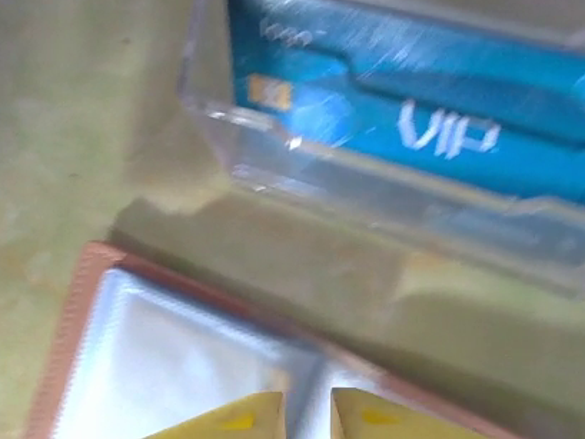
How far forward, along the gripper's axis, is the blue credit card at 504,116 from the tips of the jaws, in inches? approx. 1.6 in
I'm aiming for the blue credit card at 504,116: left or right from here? right
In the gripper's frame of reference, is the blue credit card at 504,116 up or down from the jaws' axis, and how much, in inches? 1.6 in up
